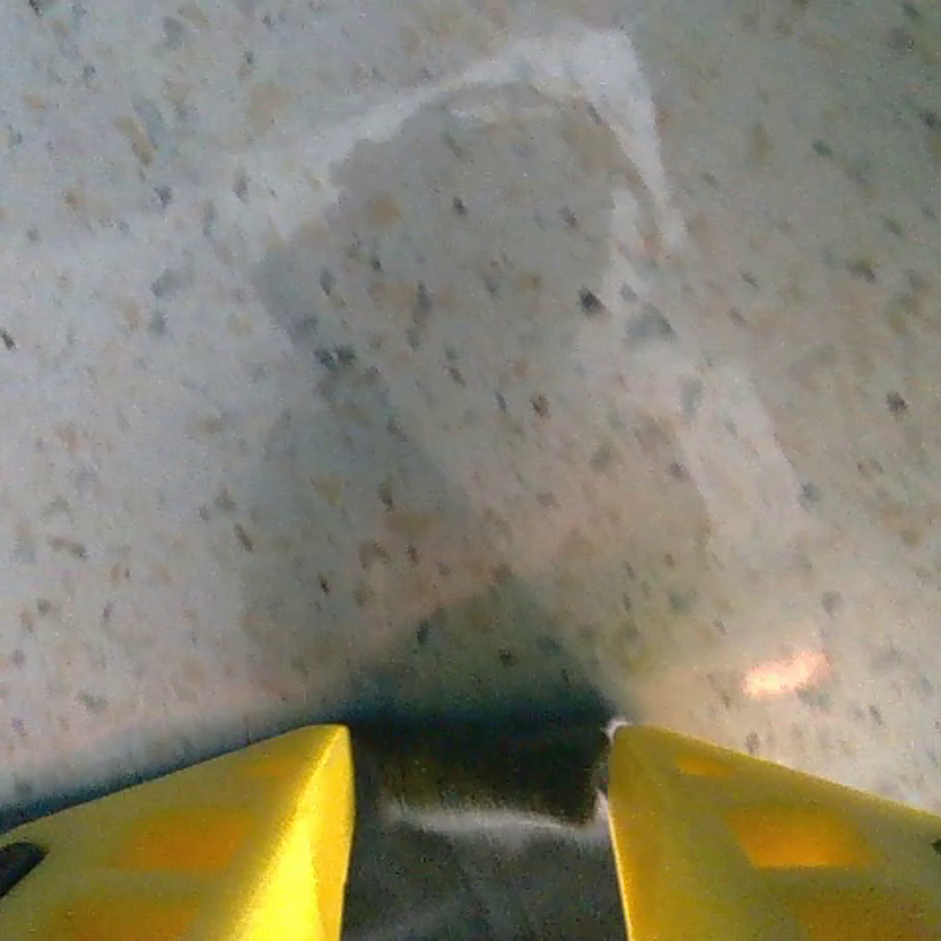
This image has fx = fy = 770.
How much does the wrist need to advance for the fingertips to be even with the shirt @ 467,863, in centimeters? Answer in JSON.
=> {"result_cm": 0.7}
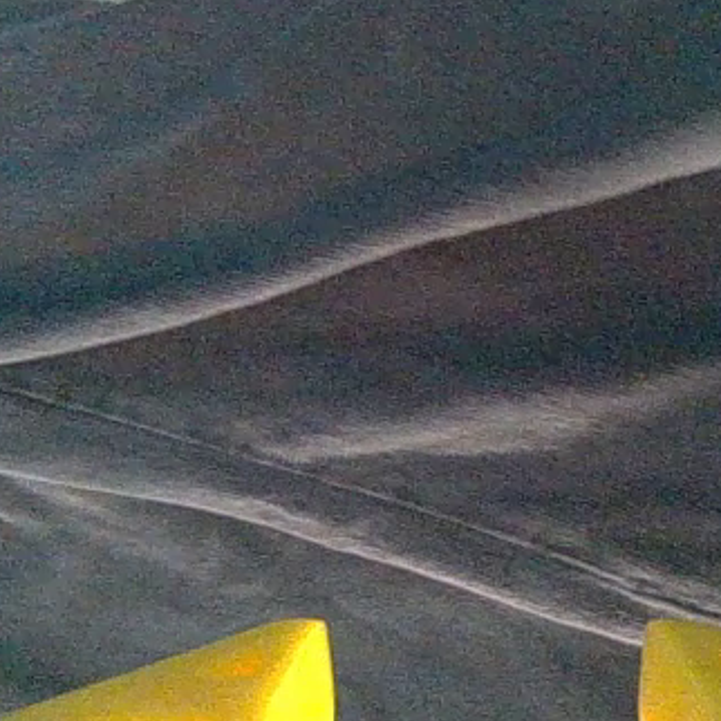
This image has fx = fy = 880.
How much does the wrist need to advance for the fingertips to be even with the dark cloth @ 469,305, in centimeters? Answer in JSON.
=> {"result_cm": 8.0}
